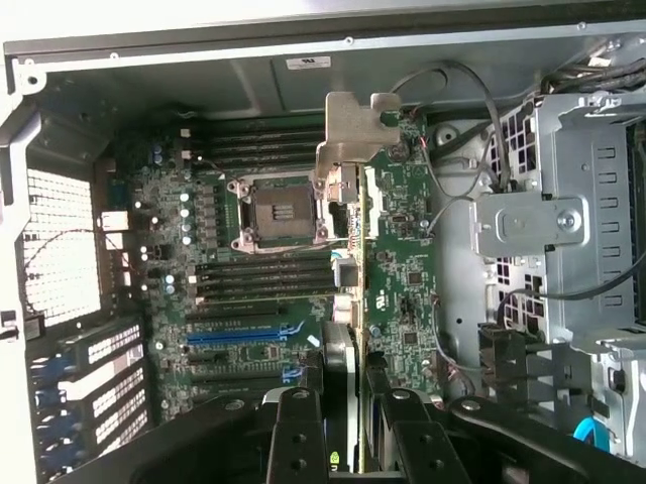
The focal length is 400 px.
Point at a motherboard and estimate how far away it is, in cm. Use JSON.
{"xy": [254, 254], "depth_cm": 38.2}
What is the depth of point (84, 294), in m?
0.326
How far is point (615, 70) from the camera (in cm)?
27.5
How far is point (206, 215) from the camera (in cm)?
37.6
